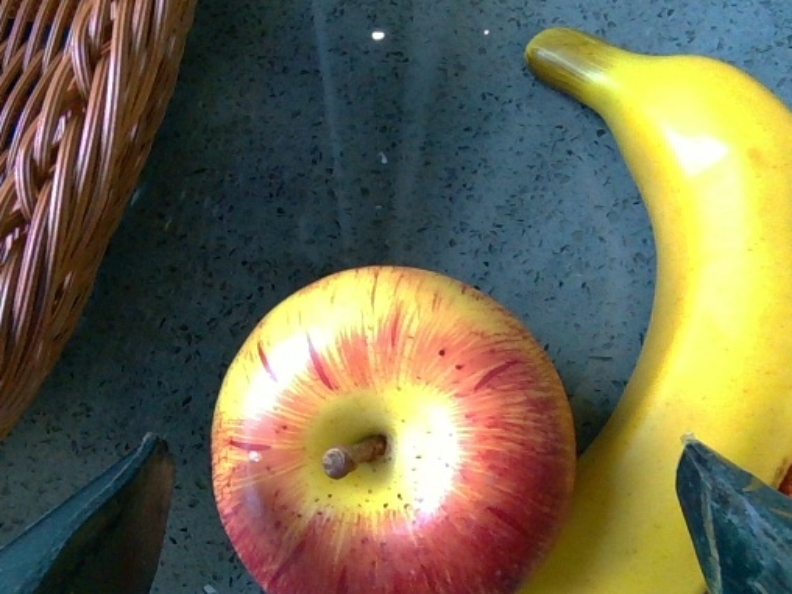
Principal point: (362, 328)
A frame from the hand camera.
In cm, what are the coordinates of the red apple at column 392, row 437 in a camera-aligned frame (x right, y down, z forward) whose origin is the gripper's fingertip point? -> (-0.3, -0.2, 1.1)
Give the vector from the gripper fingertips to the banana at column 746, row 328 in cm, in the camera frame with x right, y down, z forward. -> (7.5, -2.1, 3.3)
